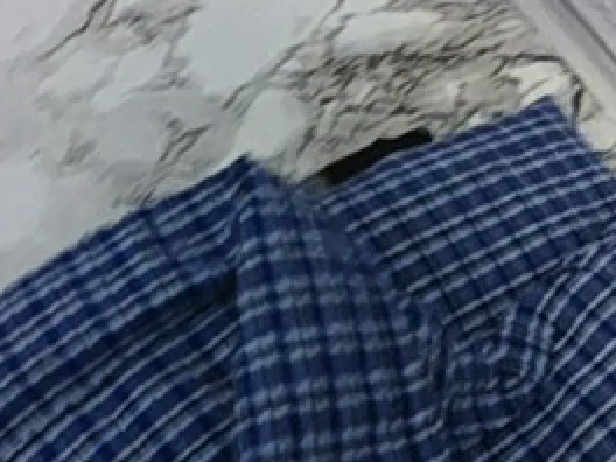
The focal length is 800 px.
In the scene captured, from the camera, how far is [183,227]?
6.31 inches

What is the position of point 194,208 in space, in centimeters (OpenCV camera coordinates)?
(-2.3, -0.5, 16.1)

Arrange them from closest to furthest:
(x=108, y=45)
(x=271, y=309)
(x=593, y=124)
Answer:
(x=271, y=309) → (x=593, y=124) → (x=108, y=45)

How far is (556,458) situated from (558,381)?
1.6 centimetres

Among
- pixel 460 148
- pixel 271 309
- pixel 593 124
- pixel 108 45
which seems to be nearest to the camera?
pixel 271 309

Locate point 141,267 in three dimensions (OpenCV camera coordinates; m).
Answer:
(-0.032, 0.007, 0.154)

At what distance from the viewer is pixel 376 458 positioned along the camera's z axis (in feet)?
0.44

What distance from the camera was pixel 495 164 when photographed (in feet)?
0.61

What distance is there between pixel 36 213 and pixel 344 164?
0.311 ft

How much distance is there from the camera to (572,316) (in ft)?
0.52

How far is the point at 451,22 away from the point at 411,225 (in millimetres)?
104

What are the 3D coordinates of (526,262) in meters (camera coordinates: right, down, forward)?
(0.048, 0.007, 0.172)

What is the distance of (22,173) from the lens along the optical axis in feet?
0.80

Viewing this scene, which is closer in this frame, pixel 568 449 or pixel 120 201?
pixel 568 449

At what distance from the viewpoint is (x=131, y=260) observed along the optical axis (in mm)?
155

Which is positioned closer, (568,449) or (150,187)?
(568,449)

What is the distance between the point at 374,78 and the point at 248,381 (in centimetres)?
13.4

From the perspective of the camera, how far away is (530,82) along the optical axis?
240 mm

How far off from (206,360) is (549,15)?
0.573 feet

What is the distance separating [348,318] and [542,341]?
4.4 cm

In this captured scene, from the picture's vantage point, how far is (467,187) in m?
0.18

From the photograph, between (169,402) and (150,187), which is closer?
(169,402)

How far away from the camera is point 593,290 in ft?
0.53
